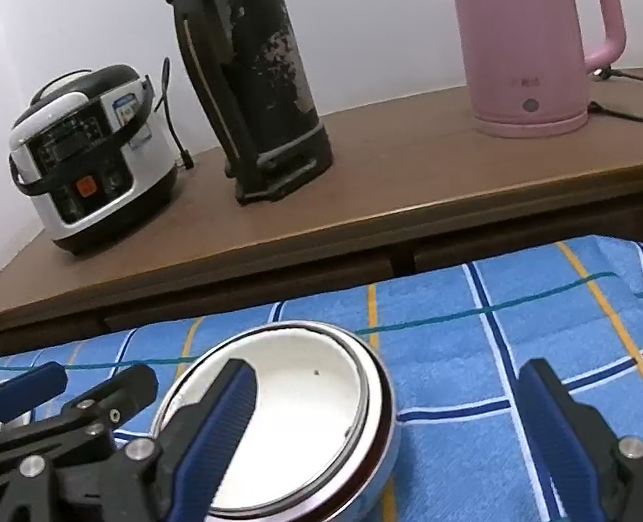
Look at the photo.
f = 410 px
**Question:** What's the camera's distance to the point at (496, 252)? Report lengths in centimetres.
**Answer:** 33.1 cm

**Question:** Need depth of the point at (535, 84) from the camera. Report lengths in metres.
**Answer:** 0.344 m

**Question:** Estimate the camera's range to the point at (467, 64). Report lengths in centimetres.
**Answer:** 39.8 cm

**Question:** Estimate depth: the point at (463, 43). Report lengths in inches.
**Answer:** 15.2 in

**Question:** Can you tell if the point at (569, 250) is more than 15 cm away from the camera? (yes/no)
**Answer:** yes

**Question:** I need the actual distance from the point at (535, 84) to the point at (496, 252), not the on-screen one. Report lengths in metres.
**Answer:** 0.182 m

